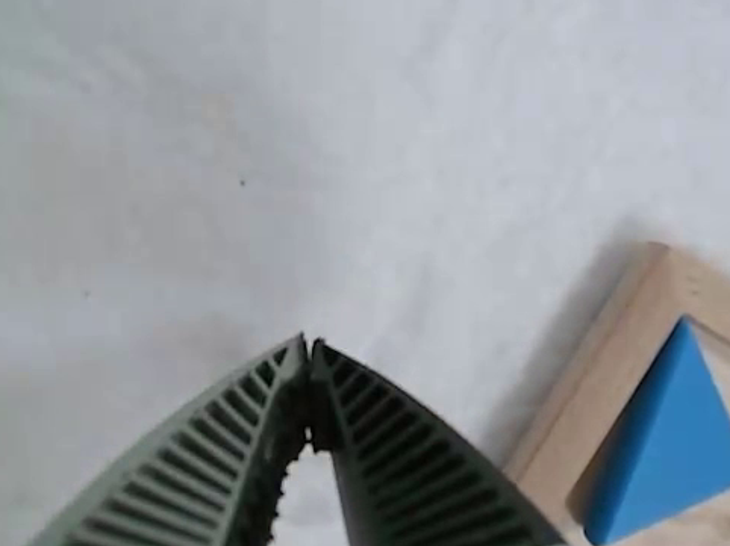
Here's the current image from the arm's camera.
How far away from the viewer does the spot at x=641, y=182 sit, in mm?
133 millimetres, roughly.
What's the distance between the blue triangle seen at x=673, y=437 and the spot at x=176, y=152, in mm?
Around 107 millimetres, point to point.
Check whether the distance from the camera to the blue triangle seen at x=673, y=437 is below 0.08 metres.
No
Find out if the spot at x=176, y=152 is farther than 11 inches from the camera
No
